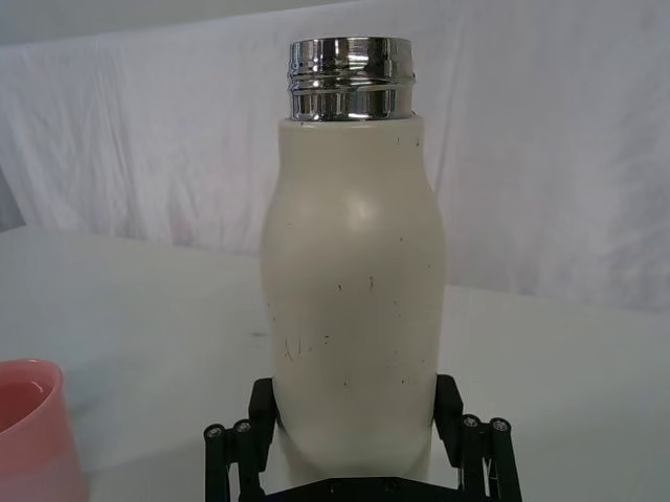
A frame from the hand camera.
The spot at pixel (568, 112) and the spot at pixel (130, 410): which one is nearer to the camera?
That's the spot at pixel (130, 410).
The spot at pixel (103, 129) and the spot at pixel (582, 106): which one is nearer to the camera?
That's the spot at pixel (582, 106).
The spot at pixel (471, 274) and the spot at pixel (326, 453): which one is nearer to the camera?
That's the spot at pixel (326, 453).
Guess how far the spot at pixel (90, 150) is from the lens. In meters, please.
Maybe 0.709 metres.
